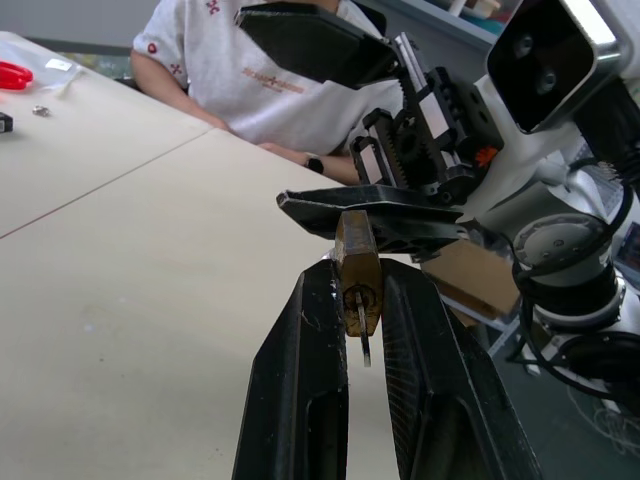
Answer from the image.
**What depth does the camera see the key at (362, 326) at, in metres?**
Around 0.093 metres.

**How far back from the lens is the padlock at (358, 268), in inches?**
Around 3.7 inches.

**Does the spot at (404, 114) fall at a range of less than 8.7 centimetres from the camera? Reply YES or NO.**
NO.

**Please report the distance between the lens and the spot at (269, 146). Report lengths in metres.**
Around 0.787 metres.

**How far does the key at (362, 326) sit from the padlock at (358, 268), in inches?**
Around 0.5 inches.

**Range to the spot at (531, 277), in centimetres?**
Around 26.2 centimetres.

